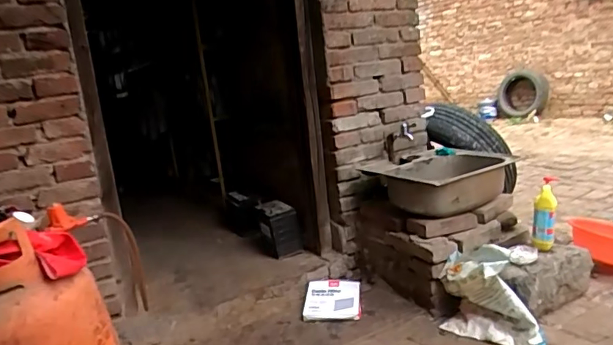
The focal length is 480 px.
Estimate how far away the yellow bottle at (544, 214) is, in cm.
154.7
